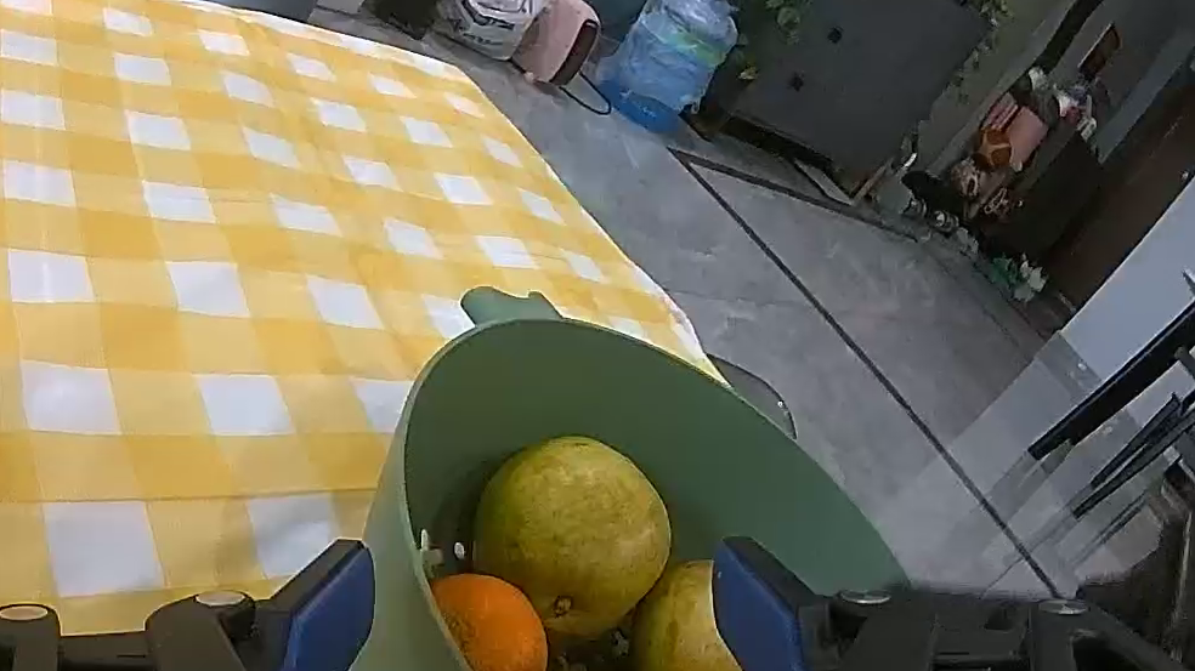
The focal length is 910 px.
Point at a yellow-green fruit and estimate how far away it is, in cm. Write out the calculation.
Location: (572, 519)
Endpoints: (499, 469), (644, 593)
Apparent size = √((644 − 499)² + (593 − 469)²) = 191 px
Actual size ≈ 5.7 cm
Depth = focal length × actual size / apparent size = 910 × 5.7 / 191 = 27.2 cm
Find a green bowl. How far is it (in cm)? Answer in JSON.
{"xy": [525, 377], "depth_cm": 27.7}
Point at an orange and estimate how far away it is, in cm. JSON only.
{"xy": [491, 619], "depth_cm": 23.2}
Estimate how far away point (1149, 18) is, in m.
4.15
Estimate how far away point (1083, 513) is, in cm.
235.1
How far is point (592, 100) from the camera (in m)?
2.43
